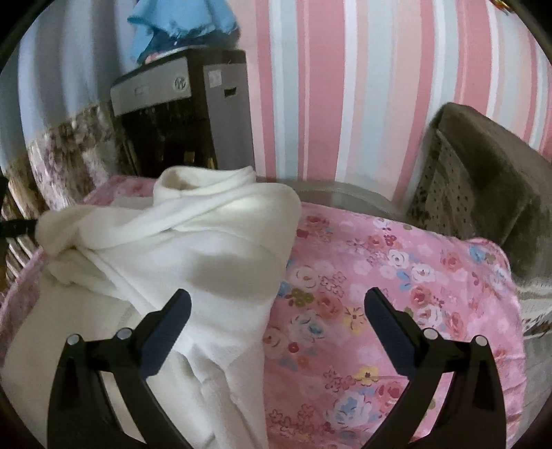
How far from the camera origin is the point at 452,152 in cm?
39.5

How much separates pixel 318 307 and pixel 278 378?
87 millimetres

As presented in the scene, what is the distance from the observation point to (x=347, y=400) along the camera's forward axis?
13.8 centimetres

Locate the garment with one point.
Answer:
(180, 263)

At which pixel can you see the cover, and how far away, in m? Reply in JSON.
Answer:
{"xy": [397, 293], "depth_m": 0.216}

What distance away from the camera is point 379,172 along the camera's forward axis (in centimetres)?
70.5

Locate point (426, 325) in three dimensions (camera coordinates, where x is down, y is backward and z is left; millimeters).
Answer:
(111, -178, -169)

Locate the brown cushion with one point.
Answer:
(483, 180)

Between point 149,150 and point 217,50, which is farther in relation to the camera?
point 149,150

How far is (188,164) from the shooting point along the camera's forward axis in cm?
59.9

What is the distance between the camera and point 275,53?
1.722 ft

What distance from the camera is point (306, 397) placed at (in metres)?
0.146

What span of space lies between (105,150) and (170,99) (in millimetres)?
399

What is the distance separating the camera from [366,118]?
1.942ft

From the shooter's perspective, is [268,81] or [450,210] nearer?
[450,210]

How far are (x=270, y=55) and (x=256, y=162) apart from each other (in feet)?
1.442

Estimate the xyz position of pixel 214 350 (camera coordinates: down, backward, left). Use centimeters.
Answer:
(8.9, -13.2, 4.5)

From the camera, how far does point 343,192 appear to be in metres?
0.762

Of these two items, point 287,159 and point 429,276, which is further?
point 287,159

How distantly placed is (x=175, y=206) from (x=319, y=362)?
23.3 cm
